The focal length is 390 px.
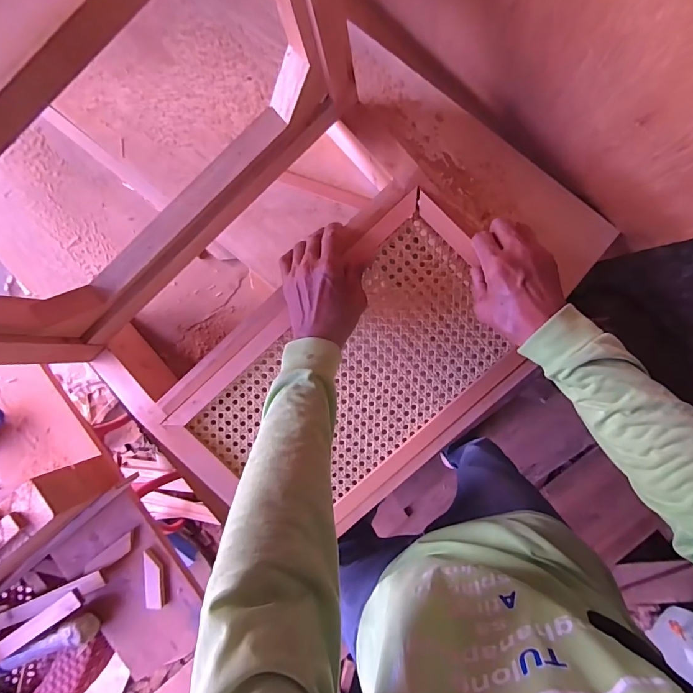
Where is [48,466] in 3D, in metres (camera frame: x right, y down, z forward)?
(-0.415, 0.168, 0.553)

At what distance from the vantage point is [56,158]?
659mm

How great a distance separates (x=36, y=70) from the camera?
1.074 feet

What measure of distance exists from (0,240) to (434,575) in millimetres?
837

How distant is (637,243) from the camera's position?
1.792 feet

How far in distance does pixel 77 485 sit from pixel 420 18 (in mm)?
771

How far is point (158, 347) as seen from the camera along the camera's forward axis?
636 mm

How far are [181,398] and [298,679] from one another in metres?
0.36

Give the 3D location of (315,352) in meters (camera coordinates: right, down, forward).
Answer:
(-0.033, 0.007, 0.422)

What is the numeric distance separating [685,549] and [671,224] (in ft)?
1.15

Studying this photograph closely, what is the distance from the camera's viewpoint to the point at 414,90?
58.0 centimetres

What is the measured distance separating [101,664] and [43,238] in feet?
2.19

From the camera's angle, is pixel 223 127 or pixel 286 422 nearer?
pixel 286 422

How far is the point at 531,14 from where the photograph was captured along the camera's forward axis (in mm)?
366

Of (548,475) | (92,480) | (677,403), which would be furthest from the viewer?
(548,475)

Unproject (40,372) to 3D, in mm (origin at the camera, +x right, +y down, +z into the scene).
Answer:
(-425, 37, 554)

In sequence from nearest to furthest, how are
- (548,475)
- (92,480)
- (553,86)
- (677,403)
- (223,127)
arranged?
(677,403) < (553,86) < (92,480) < (223,127) < (548,475)

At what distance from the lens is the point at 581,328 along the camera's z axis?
1.217ft

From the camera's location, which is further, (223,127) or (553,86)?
(223,127)

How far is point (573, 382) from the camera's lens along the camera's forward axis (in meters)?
0.37

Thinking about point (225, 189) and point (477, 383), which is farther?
point (477, 383)

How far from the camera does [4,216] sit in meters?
0.67

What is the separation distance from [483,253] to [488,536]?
0.39 metres
